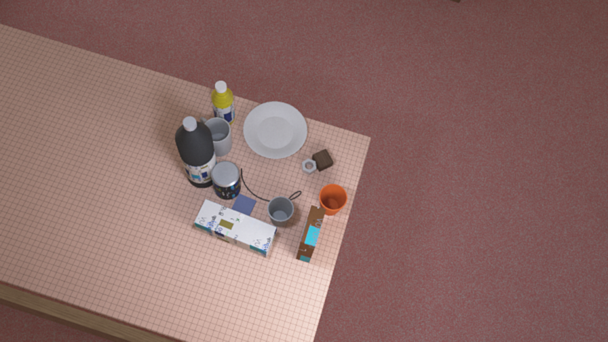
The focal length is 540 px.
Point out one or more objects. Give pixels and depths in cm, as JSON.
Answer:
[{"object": "plate", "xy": [275, 129], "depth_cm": 157.7}, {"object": "bottle", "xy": [196, 151], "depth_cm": 127.9}, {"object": "cup", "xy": [332, 199], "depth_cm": 150.8}, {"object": "mug", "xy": [218, 134], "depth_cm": 155.8}]

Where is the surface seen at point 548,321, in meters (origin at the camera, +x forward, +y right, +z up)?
(2.190, 0.994, -0.614)

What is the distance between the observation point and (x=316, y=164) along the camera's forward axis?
153.4cm

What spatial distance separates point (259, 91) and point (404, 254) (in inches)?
38.86

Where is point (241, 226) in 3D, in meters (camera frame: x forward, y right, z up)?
(1.391, -0.162, -0.143)

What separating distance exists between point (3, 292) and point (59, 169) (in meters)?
0.695

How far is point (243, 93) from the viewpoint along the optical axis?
2.490 m

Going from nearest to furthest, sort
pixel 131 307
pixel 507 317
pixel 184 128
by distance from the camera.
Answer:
1. pixel 184 128
2. pixel 131 307
3. pixel 507 317

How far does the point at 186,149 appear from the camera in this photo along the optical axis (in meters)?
1.274

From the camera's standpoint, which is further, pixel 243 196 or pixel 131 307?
pixel 243 196

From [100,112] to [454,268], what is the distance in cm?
150.9

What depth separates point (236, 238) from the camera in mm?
1378

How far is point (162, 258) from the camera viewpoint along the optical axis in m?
1.414

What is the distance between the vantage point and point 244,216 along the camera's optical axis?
1401 mm

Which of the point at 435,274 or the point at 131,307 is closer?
the point at 131,307

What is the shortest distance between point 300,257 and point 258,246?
0.389 feet

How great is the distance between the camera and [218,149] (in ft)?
4.892

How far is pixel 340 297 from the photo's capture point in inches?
85.22
